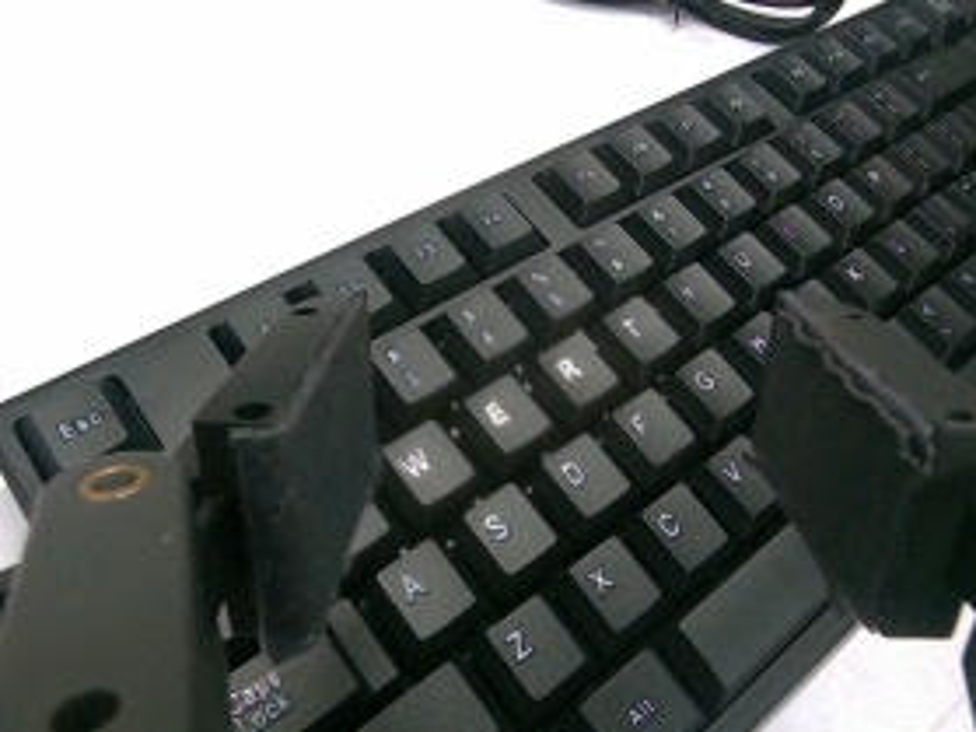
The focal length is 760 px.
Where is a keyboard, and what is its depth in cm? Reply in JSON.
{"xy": [585, 618], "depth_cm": 13.6}
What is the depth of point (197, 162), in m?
0.194
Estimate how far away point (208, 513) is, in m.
0.077
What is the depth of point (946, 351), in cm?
18.2
